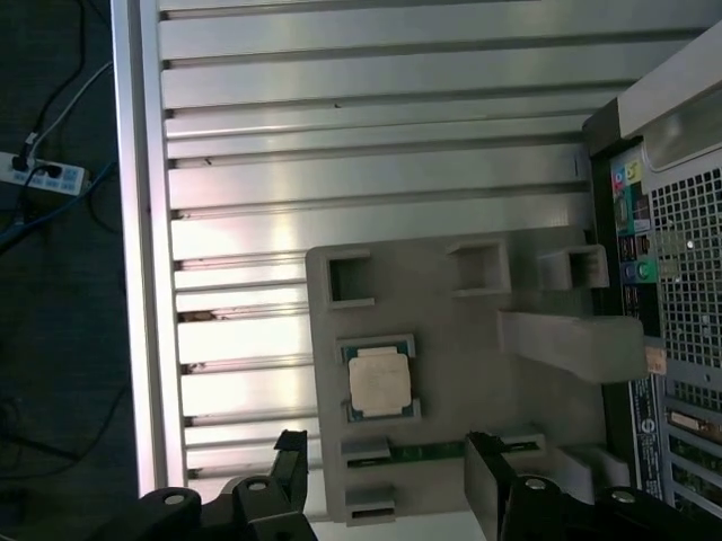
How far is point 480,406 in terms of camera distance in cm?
33.6

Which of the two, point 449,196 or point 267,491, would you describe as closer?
point 267,491

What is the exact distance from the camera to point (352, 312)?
1.100ft

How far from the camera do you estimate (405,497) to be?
1.092 ft

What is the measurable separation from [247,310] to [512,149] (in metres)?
0.24

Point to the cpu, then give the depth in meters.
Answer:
[378,381], 0.320 meters

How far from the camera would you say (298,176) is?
0.34 metres

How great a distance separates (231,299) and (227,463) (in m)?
0.12

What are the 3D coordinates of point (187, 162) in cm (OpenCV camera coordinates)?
(-13.5, -8.8, 34.7)

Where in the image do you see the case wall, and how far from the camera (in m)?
(667, 282), 0.283 m

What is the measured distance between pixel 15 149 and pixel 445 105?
1.25 metres

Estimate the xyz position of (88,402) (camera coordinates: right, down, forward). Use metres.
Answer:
(-0.687, 0.320, 1.113)

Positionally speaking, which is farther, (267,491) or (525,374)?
(525,374)

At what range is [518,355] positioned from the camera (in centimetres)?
33.9

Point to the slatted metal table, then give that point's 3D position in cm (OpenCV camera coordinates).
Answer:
[337, 135], at (-1.8, -10.9, 34.7)

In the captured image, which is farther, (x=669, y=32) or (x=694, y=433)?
(x=669, y=32)

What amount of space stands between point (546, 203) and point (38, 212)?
1.23 m

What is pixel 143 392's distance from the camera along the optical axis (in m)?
0.33

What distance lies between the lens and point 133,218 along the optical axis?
33.8cm

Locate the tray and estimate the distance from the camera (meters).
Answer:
(463, 327), 0.338 meters

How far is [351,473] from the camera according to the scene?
33.0 centimetres
